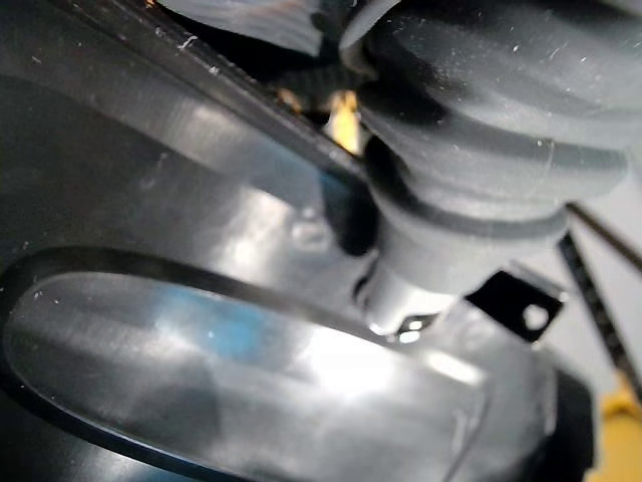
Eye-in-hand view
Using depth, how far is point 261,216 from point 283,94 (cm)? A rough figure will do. The distance is about 4 cm.
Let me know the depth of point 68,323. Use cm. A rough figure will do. Maybe 10 cm.
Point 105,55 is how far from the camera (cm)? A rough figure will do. That's 8 cm.
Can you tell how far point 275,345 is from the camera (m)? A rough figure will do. 0.11 m or so.
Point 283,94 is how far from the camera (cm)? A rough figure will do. Estimated at 9 cm.
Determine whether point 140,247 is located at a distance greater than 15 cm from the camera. No.
